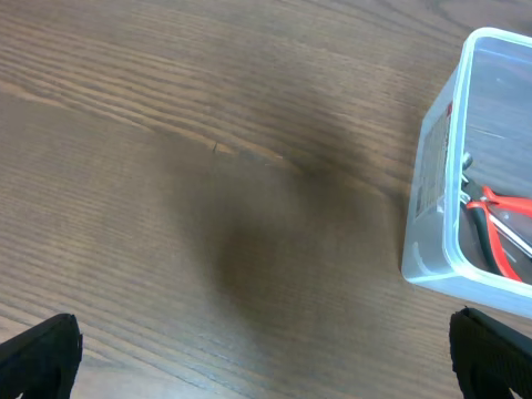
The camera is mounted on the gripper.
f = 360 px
- Camera-to-box at (529, 111) range, in cm? Just the number.
= 32.3
- right shift needed to reach the box at (529, 111)? Answer yes or no.
= yes
